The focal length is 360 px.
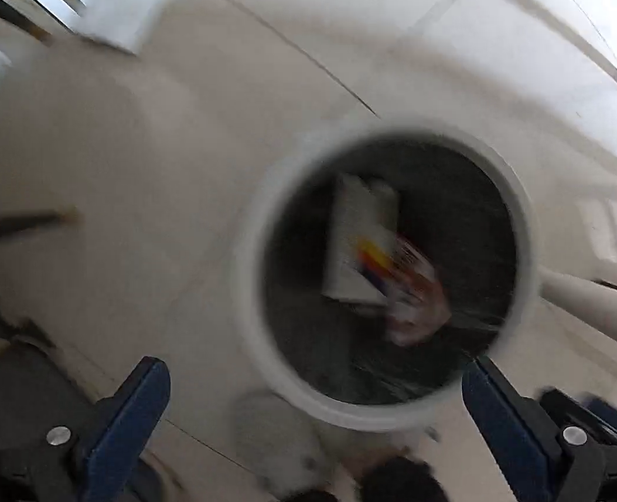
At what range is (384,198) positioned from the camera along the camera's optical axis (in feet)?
1.355

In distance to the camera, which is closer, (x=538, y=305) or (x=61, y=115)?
(x=61, y=115)

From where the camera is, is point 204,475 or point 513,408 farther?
point 204,475

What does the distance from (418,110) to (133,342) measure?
0.568 metres

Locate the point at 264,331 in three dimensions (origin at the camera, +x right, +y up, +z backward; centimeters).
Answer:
(-3.2, -5.8, -25.2)

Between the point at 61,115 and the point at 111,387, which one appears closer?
the point at 61,115

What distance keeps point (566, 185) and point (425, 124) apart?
1.611 ft

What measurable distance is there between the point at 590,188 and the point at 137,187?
31.71 inches

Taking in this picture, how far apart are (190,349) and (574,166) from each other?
751mm

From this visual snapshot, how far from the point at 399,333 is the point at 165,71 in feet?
1.560

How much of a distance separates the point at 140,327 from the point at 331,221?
337mm

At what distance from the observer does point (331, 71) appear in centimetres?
47.1

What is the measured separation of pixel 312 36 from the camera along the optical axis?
45.9cm

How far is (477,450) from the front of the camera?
2.001 feet

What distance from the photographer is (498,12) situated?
0.469 m

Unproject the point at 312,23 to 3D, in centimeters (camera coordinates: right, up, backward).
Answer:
(0.5, 33.7, -45.6)

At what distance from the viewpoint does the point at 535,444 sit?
62 mm

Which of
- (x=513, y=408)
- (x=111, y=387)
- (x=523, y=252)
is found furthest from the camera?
(x=111, y=387)

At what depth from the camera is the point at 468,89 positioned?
490 mm

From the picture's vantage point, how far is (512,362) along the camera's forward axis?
0.579 meters

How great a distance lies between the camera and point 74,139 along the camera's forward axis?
44.9 centimetres

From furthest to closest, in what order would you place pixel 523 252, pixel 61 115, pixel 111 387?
pixel 111 387 → pixel 61 115 → pixel 523 252

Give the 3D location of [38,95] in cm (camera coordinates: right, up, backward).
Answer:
(-45.0, 25.8, -42.7)
